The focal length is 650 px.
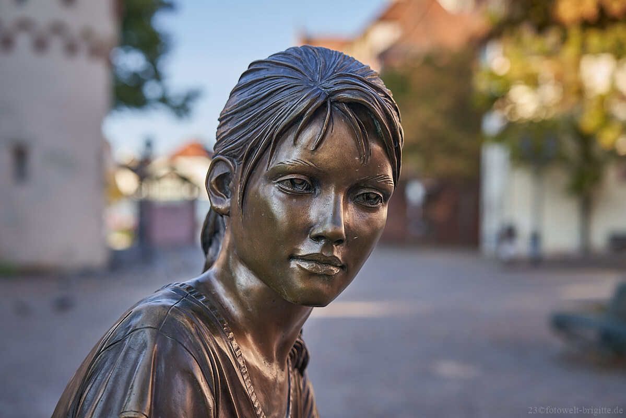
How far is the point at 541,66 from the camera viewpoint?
460 inches

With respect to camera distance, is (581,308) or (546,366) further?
(581,308)

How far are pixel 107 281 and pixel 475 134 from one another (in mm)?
17137

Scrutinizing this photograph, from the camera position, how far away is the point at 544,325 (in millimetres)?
10789

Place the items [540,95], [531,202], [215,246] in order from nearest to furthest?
[215,246]
[540,95]
[531,202]

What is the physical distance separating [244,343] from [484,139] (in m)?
18.5

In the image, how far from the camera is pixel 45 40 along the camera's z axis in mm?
16859

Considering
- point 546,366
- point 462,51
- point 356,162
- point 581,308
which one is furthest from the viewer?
point 462,51

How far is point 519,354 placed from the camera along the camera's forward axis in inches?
344

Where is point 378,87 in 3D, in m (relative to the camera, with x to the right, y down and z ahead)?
(0.14, -0.26, 1.38)

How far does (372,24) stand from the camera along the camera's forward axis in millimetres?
42062

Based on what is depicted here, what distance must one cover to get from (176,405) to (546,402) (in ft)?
20.3

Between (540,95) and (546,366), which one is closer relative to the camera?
(546,366)

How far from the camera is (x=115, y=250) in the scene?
2320 cm

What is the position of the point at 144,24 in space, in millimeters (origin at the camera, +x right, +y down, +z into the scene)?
(-6258, -6851, 24250)

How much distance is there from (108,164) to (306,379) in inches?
955

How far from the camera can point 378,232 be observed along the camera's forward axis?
1.41 metres

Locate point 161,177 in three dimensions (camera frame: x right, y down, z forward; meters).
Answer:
(-5.75, -1.18, 24.73)

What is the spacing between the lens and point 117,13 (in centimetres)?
1981

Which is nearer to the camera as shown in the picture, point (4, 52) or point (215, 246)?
point (215, 246)

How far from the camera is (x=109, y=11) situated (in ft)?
60.4

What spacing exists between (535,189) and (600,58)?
14.8 meters

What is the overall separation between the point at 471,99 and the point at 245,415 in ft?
82.6
